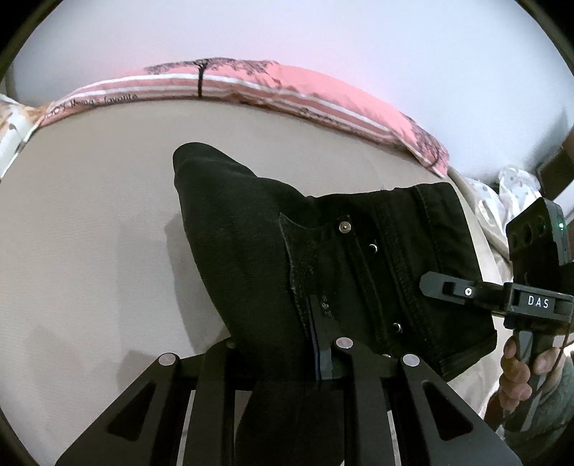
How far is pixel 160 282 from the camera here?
171 millimetres

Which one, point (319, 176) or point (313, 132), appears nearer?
point (319, 176)

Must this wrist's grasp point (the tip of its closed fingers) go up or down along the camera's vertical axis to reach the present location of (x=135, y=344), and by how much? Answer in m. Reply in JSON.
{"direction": "down", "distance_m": 0.052}

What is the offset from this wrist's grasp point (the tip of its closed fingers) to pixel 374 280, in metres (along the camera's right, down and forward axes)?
(0.065, -0.006, 0.025)

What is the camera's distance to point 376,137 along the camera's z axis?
16.23 inches

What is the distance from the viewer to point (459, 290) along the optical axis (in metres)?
0.12

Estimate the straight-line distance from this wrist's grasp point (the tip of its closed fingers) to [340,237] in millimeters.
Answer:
64

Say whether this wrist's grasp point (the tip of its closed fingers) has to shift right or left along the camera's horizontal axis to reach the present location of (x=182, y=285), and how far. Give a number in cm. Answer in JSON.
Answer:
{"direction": "left", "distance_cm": 9.3}

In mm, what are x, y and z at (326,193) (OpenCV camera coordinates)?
(52, -67, 293)

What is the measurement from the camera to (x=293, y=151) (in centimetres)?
31.7

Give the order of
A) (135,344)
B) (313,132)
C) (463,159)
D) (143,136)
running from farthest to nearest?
(463,159) > (313,132) > (143,136) > (135,344)

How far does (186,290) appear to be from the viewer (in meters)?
0.18

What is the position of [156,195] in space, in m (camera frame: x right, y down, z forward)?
(-0.145, -0.051, 0.208)

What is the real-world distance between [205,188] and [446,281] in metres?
0.17

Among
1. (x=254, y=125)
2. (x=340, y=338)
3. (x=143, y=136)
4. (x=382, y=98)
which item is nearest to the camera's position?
(x=340, y=338)

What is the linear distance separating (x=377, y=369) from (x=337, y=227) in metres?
0.12

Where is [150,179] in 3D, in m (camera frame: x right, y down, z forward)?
(-0.161, -0.073, 0.214)

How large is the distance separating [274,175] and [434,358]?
10.51 inches

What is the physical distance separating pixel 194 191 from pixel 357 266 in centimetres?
12.2

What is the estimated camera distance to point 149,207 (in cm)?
19.9

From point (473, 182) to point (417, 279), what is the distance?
914mm

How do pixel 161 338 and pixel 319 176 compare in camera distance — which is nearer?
pixel 161 338

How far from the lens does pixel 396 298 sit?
0.493 ft

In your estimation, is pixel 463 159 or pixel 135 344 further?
pixel 463 159

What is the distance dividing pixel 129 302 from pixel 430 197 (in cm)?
28.3

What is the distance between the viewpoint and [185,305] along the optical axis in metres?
0.17

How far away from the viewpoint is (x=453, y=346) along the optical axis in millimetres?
130
